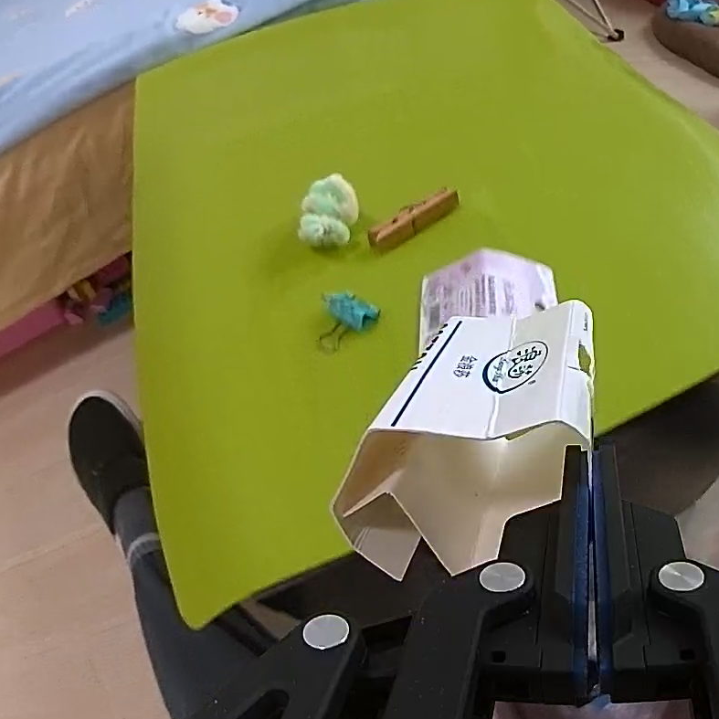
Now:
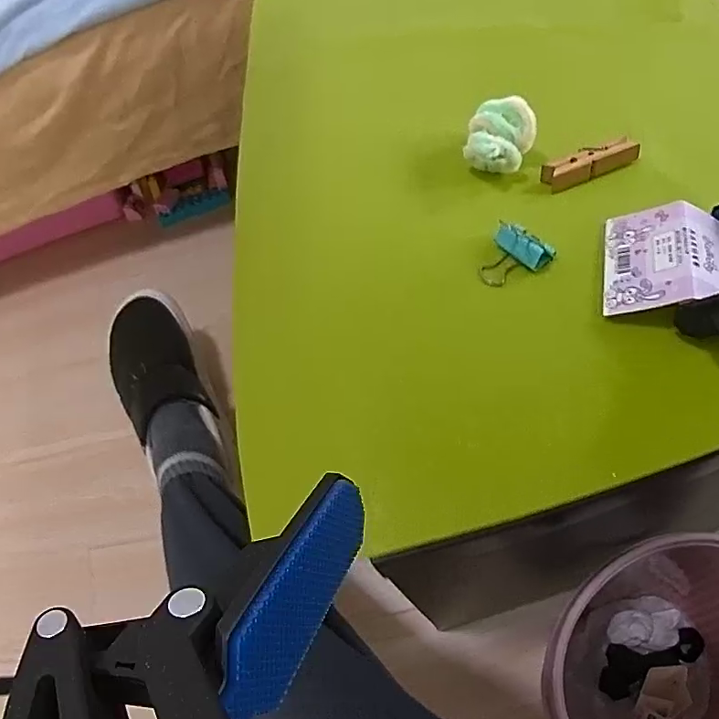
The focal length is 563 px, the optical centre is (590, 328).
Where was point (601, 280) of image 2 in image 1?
[417, 335]
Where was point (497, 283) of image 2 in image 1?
[333, 349]
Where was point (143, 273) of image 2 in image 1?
[91, 373]
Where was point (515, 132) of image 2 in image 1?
[339, 208]
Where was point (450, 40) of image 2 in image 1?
[298, 122]
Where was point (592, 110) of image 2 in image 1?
[421, 164]
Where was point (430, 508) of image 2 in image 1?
[291, 549]
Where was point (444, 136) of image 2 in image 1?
[290, 220]
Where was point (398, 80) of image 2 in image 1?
[252, 173]
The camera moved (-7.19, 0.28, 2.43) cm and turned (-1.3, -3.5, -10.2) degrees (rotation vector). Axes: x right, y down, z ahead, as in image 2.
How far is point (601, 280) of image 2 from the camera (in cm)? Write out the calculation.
Match in image 1: (417, 335)
Lens distortion: small
Without the rotation = (417, 335) rotated by (1.3, 3.5, 10.2) degrees = (456, 295)
Shift in x = 456 − 601 = -145 px
Pixels from centre = 456 − 590 = -134 px
Depth = (focal length × move right − pixels from centre × move ahead) ÷ shift = (563 × (-7.19) − (-134) × 2.43) ÷ (-145) = (-4047.97 − (-325.62)) ÷ (-145) = -3722.35 ÷ (-145) = 25.7 cm
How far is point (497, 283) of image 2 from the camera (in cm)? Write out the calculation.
Match in image 1: (333, 349)
Lens distortion: too large to triangulate
Depth ≈ 24.8 cm
